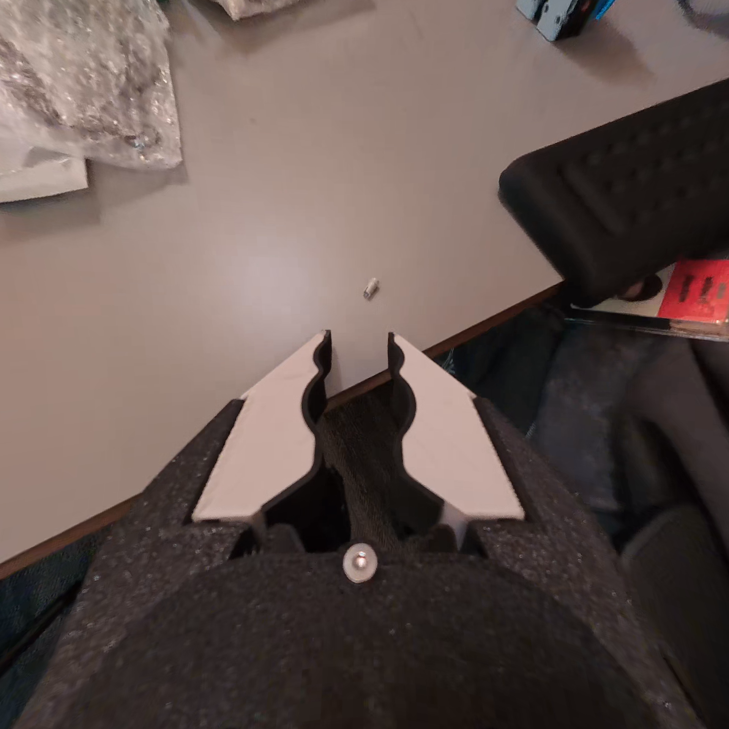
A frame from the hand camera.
Distance (the desk near [276, 197], the point at [214, 331]) - 94 mm.
the point at [292, 670] distance to camera - 41 mm.
depth reading for the point at [346, 6] - 257 mm.
